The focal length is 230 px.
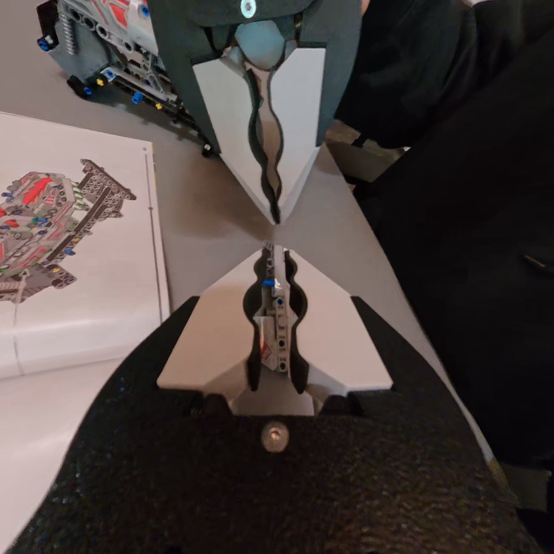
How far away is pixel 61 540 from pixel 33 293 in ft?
0.444

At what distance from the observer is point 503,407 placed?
22.0 centimetres

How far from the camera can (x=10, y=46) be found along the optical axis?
197mm

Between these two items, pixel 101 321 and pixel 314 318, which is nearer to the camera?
pixel 314 318

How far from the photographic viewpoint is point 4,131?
0.167 meters

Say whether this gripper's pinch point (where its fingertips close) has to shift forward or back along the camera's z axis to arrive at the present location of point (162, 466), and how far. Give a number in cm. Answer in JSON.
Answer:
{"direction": "back", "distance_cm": 10.7}

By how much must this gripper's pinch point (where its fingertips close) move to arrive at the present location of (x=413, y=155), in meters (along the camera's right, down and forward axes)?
(0.171, -0.137, 0.138)

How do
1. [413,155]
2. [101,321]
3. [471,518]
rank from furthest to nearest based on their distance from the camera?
[413,155], [101,321], [471,518]

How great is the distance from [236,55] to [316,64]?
45 mm

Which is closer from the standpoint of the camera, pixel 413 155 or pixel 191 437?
pixel 191 437

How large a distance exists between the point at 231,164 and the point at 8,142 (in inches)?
6.52

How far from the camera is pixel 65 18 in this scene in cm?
16.4

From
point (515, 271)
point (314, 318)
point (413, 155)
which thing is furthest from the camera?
point (413, 155)

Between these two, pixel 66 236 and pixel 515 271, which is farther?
pixel 515 271

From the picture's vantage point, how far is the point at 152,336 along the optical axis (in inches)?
3.11

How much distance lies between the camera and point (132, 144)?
209mm

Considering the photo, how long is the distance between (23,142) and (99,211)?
7.2 cm

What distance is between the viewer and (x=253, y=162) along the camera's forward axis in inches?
5.58

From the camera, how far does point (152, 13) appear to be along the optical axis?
100 millimetres

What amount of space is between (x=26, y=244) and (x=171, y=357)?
0.144m

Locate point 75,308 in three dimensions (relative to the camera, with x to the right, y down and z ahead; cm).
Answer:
(-11.4, 1.8, 13.1)

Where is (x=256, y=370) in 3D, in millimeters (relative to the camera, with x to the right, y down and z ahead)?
(-7, 31, 76)

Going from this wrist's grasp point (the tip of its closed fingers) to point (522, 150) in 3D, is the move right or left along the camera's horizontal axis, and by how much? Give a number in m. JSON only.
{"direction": "right", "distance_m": 0.215}

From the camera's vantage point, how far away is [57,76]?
20.6cm

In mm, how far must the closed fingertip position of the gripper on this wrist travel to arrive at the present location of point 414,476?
123

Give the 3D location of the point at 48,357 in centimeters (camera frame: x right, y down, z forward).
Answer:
(-12.2, 4.3, 12.4)

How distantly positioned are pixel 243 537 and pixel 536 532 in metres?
0.260
